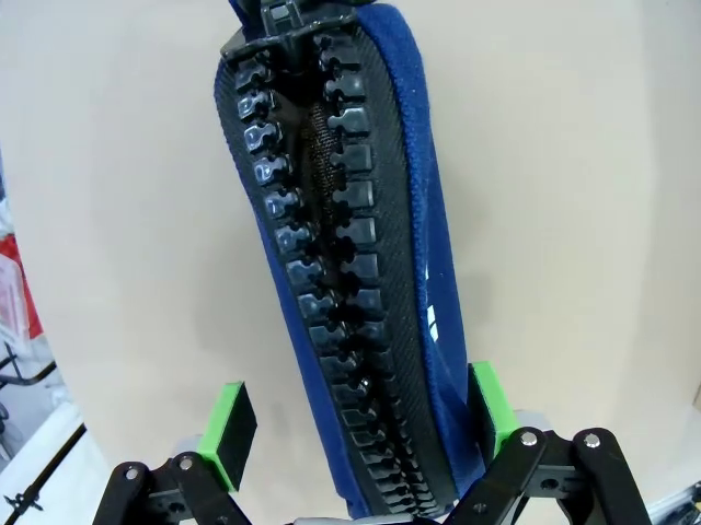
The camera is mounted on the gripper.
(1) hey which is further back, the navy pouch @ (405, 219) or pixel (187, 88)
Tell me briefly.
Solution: The farther one is pixel (187, 88).
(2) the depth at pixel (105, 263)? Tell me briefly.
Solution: 19.1 centimeters from the camera.
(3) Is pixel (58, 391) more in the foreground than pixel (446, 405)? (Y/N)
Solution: N
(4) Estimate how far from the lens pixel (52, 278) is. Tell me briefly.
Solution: Pixel (52, 278) sits about 19.3 centimeters away.
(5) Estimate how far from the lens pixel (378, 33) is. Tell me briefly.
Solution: The depth is 8.4 centimeters.
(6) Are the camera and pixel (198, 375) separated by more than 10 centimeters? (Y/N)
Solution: Y
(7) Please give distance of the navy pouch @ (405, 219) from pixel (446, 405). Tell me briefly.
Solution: That's roughly 5.5 centimeters.
